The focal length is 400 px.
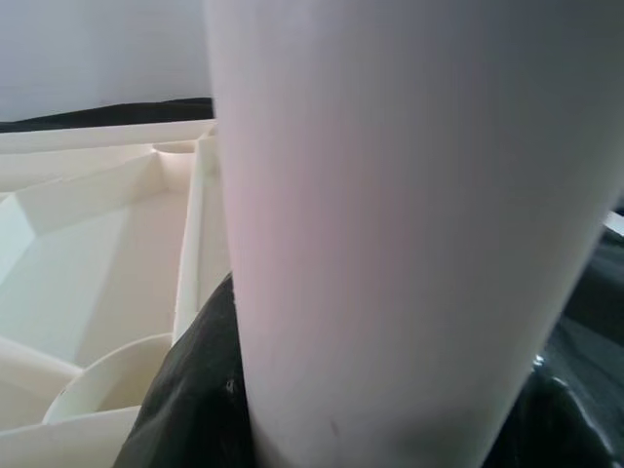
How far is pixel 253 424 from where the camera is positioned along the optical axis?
6.1 centimetres

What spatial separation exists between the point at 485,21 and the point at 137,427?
0.067 meters

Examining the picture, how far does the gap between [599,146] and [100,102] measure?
1.793ft

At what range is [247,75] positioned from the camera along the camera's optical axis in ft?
0.164

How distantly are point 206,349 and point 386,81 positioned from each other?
4.6 centimetres

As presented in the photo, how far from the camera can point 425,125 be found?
42 millimetres

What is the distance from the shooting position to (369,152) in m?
0.045

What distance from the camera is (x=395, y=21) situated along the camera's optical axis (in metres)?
0.039

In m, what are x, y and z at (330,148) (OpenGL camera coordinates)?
(0.002, 0.009, -0.046)

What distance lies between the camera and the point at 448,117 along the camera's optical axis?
4.1cm

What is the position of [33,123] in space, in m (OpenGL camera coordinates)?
(-0.329, 0.127, -0.469)

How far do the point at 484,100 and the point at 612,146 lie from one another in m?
0.018

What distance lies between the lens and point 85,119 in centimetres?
48.2

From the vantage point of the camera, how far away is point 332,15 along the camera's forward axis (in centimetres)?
4.0

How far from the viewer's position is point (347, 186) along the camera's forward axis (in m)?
0.047

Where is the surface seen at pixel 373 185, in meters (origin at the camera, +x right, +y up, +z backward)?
(0.007, 0.005, -0.046)

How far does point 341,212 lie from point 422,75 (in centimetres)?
1.8
